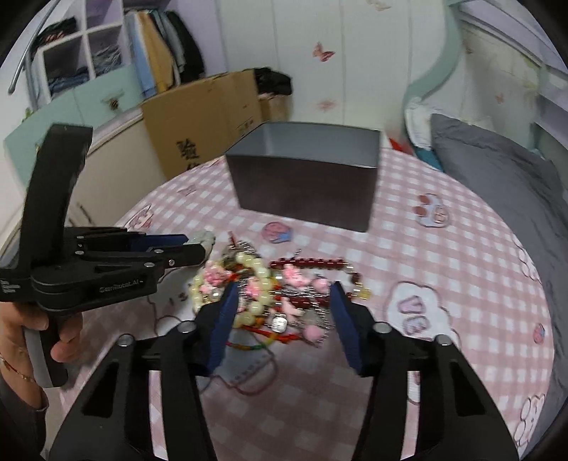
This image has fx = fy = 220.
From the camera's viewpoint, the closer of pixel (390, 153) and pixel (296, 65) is pixel (390, 153).
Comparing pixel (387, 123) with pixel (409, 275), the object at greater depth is pixel (387, 123).
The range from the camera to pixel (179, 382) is 0.047 m.
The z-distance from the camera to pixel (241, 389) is 0.112 m.
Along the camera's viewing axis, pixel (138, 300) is 0.164 m out.
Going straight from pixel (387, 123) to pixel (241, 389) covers 1.468 m.
